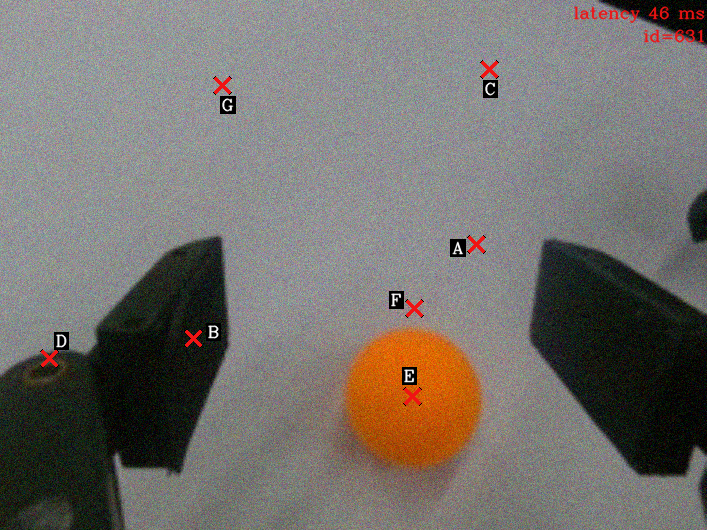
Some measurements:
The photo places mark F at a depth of 18.9 cm.
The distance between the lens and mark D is 6.8 cm.
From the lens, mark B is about 8.0 cm away.
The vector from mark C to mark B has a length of 27.6 cm.
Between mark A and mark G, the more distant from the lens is mark G.
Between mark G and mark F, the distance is 15.8 cm.
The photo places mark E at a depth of 13.0 cm.
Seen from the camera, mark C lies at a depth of 29.7 cm.
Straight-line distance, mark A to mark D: 17.7 cm.
